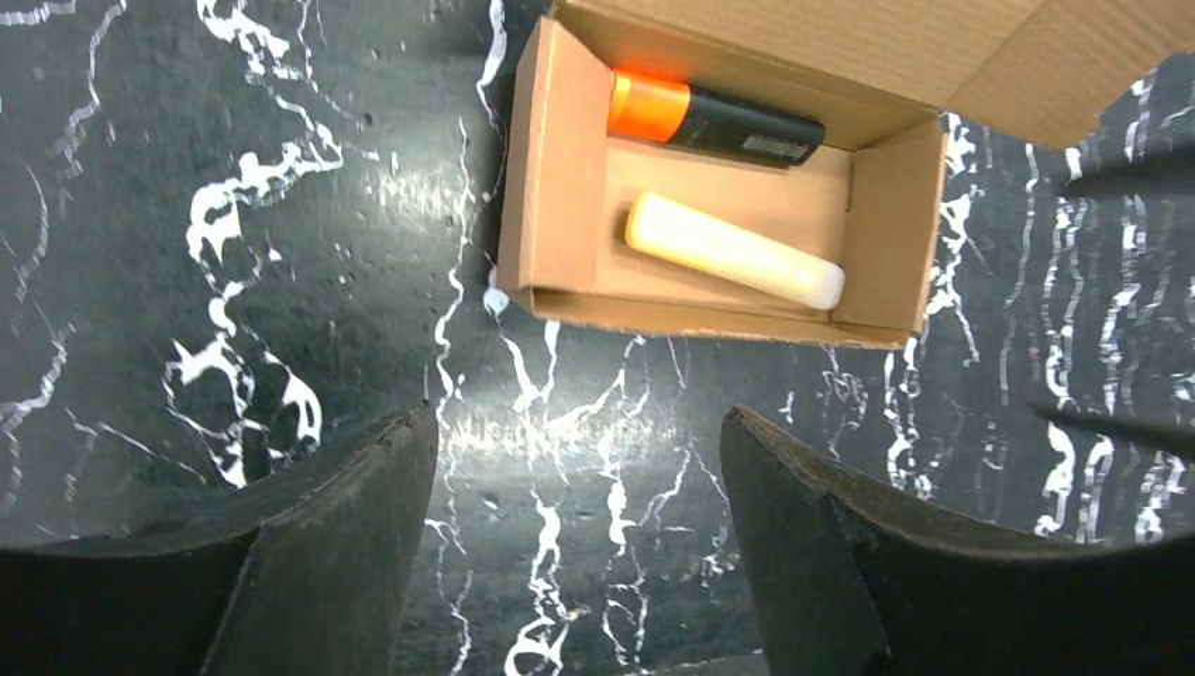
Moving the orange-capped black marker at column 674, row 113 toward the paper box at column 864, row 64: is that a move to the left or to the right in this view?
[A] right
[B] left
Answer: A
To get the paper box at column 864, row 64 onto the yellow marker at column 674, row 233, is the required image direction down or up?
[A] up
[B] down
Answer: B
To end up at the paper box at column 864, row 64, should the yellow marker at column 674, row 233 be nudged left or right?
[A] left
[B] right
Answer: B
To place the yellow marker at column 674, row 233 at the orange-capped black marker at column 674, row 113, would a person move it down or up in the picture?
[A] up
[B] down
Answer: A
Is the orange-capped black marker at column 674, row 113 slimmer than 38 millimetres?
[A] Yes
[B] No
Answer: A
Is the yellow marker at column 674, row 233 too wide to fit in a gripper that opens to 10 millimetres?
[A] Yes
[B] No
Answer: A
